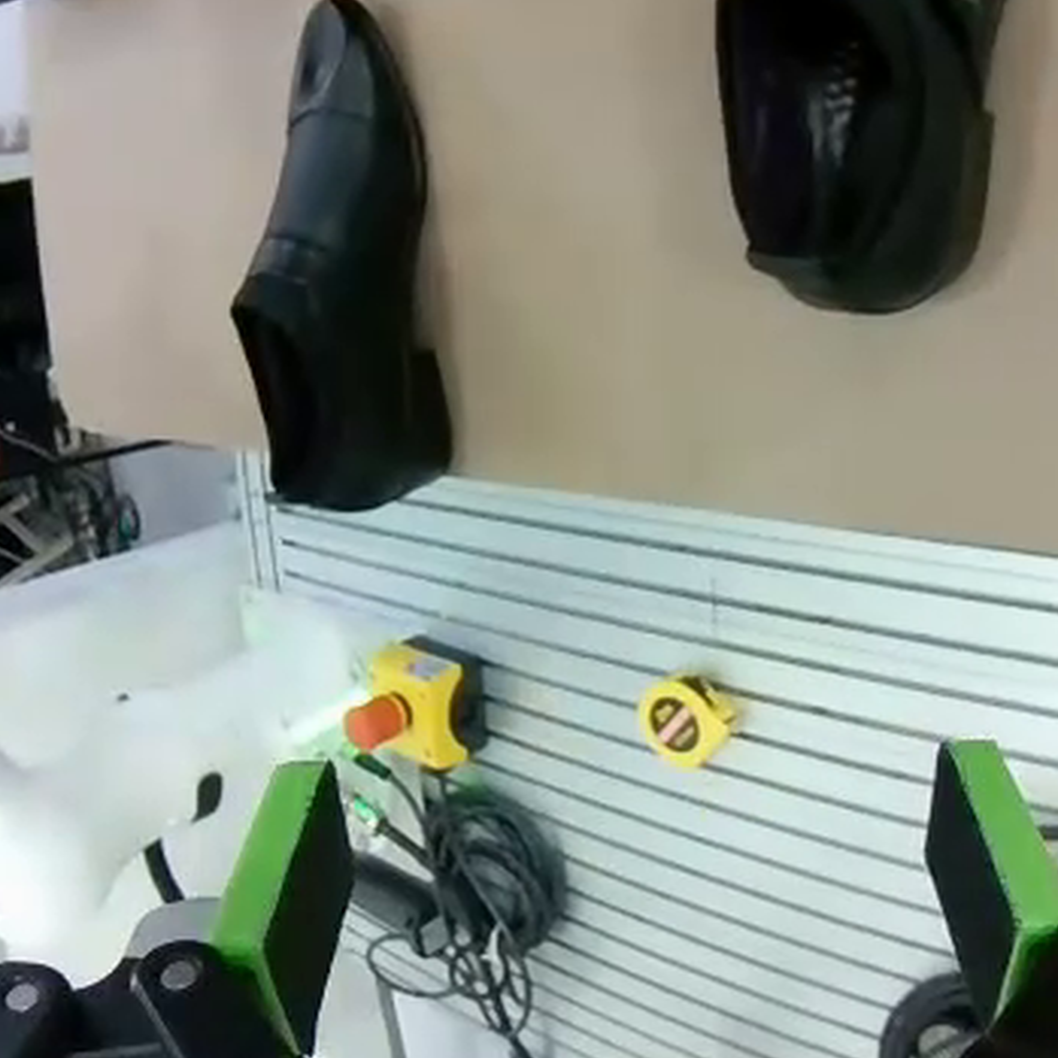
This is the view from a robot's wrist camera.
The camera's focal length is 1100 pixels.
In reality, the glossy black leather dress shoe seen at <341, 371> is 3 inches wide.
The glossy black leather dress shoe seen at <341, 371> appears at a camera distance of 21 inches.
